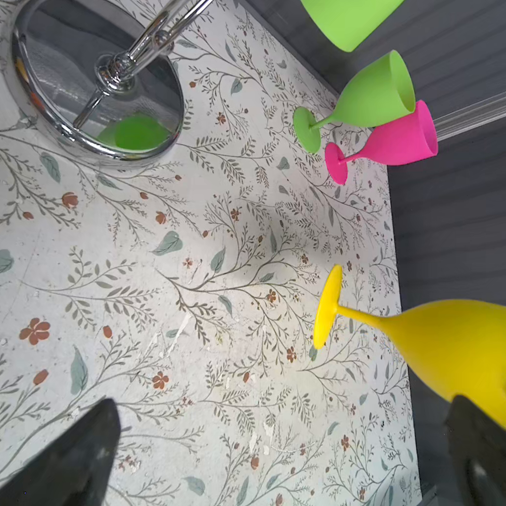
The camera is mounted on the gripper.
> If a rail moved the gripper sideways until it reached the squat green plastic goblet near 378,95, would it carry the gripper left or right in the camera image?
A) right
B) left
A
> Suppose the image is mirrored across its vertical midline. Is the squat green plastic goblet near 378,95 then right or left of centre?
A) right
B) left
B
